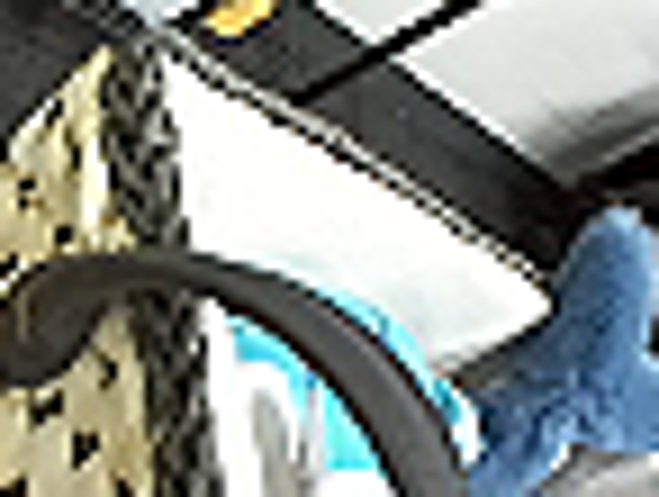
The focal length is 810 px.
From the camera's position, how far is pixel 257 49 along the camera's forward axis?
4.845 ft

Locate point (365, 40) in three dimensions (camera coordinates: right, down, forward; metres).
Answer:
(0.073, -0.428, 1.710)

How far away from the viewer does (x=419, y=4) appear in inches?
63.85

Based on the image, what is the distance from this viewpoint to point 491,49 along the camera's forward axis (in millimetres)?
1764

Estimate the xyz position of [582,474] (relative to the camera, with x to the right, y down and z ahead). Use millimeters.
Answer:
(134, 120, 433)

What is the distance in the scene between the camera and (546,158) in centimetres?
215.1

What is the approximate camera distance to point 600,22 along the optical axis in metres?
1.696

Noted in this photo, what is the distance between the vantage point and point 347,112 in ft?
5.724

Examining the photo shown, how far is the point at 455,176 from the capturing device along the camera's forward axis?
204.3 cm

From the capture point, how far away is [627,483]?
42.3 cm

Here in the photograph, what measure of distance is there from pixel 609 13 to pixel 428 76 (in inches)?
15.21

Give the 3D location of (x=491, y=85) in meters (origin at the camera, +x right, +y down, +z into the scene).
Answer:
(0.364, -0.365, 1.875)

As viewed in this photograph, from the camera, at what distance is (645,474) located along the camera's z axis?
16.66 inches
